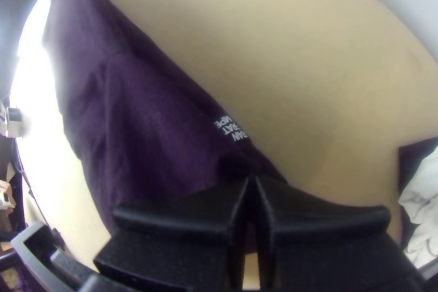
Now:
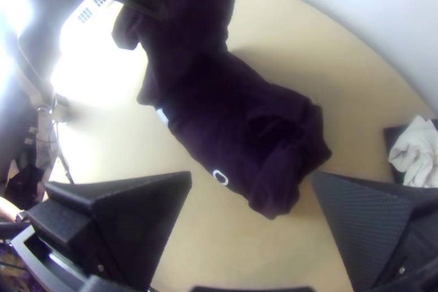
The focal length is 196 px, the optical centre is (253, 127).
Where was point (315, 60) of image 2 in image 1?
[283, 24]
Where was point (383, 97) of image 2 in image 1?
[404, 90]
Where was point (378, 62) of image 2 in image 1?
[395, 30]
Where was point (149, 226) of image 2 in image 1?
on the gripper
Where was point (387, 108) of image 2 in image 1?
[409, 110]
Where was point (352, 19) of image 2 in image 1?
out of view
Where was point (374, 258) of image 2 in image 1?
on the gripper
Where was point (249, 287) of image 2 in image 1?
out of view
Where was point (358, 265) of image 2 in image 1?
on the gripper
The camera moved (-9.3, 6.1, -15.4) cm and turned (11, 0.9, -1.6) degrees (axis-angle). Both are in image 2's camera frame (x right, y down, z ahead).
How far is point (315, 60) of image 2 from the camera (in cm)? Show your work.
In image 1: (283, 24)
Lens distortion: too large to triangulate
Depth ≈ 37.3 cm
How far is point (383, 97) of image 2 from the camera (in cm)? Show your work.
In image 1: (404, 90)
Lens distortion: too large to triangulate
Depth ≈ 35.0 cm
